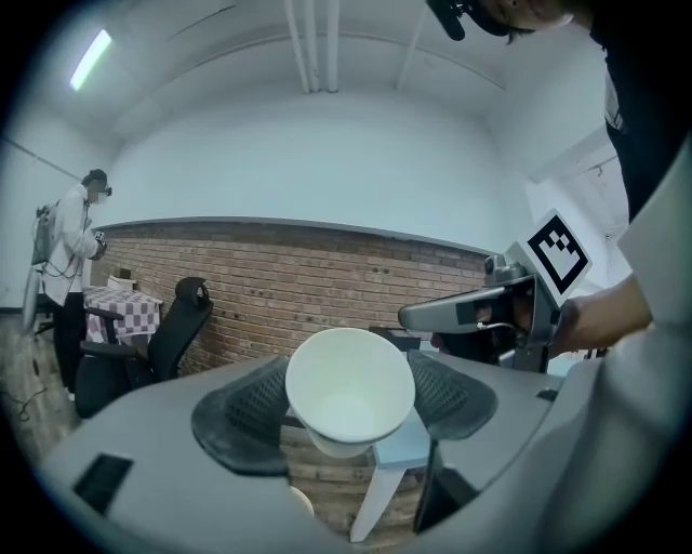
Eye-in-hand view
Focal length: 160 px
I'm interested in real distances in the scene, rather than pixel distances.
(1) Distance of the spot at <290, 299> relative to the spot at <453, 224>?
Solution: 1171 mm
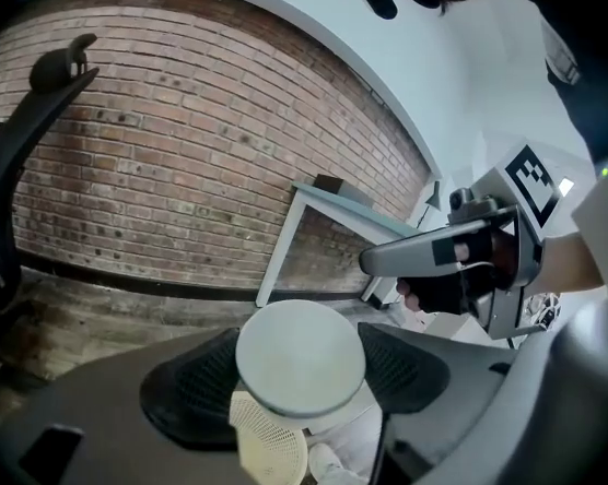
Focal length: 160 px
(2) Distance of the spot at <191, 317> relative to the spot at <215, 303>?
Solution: 167 mm
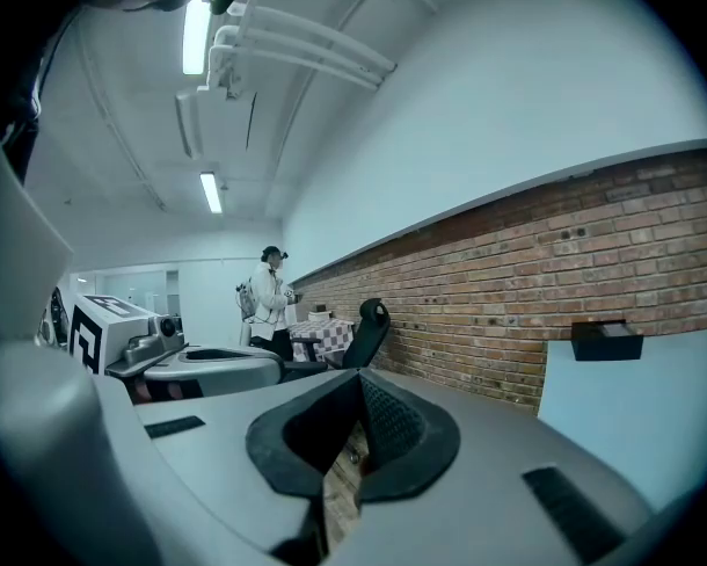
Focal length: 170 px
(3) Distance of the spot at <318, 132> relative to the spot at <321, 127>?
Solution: 106 mm
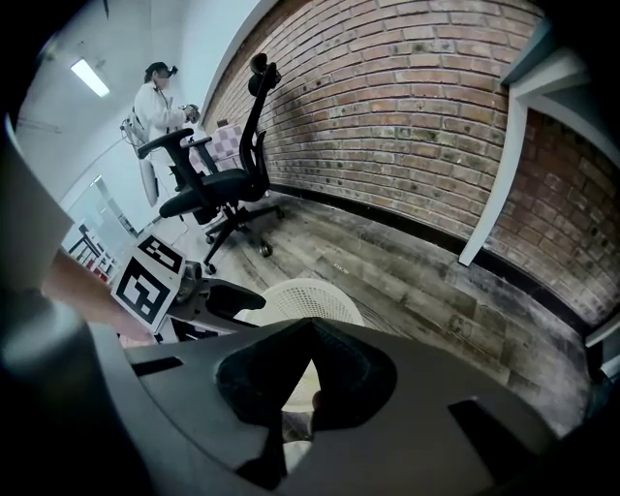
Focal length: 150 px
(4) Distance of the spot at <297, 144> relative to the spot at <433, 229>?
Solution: 990 mm
